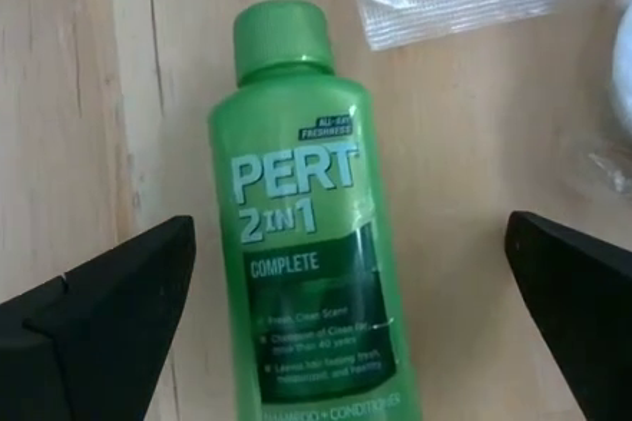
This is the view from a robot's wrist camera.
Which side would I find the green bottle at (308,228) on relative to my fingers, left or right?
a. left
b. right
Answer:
a
